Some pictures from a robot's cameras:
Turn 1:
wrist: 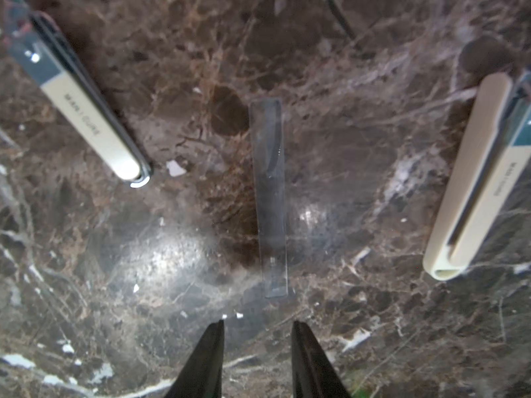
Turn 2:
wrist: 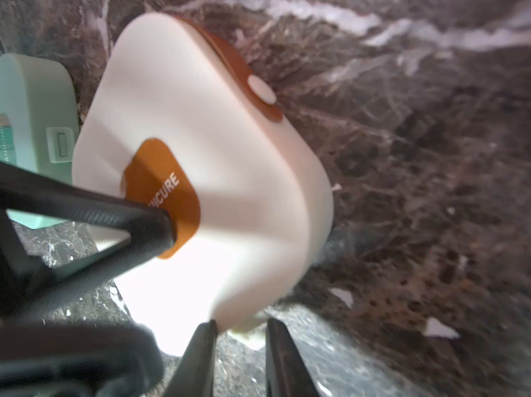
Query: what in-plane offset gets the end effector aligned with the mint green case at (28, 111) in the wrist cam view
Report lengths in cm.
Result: left by 12.6 cm, up by 5.0 cm
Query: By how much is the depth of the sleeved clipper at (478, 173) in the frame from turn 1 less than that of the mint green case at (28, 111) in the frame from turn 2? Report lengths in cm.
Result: 6.7 cm
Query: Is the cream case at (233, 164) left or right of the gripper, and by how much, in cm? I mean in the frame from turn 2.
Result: left by 0.3 cm
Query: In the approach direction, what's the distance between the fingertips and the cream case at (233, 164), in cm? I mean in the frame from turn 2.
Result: ~1.3 cm
